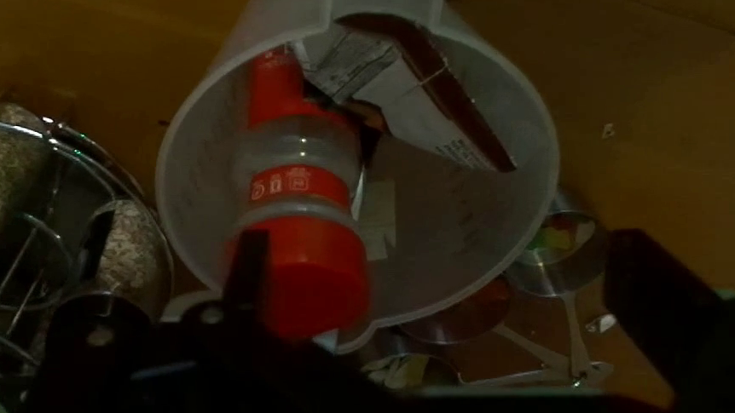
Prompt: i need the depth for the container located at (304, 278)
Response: 206 mm

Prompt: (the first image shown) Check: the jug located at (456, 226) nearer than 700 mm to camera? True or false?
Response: true

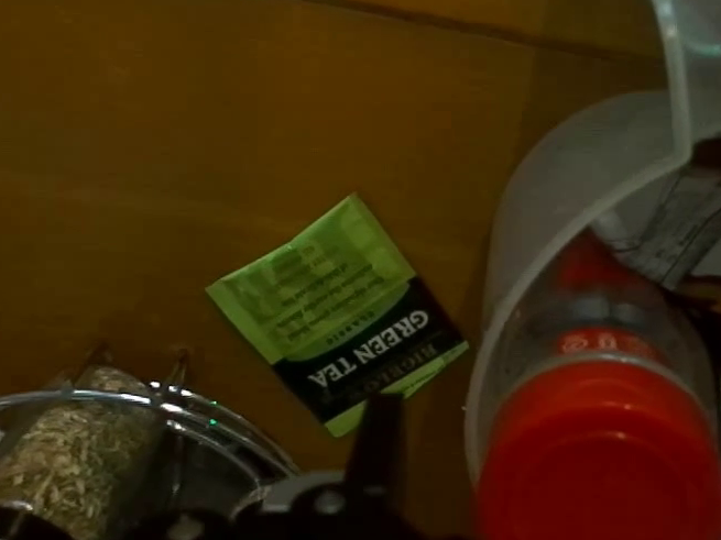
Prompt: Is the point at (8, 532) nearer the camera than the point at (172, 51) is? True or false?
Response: true

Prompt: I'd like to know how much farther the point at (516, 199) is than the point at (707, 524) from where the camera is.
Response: 91 mm

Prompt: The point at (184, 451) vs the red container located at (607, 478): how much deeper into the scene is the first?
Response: 159 mm

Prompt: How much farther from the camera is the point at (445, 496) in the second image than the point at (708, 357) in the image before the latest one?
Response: 231 mm

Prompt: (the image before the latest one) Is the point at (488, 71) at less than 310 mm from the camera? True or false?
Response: true

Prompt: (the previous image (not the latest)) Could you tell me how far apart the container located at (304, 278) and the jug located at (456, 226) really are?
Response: 90 mm

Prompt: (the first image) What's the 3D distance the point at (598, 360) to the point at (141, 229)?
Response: 337 mm

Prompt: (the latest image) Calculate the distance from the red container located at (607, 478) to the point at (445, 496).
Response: 182 mm

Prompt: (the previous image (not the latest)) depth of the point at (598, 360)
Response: 470 mm

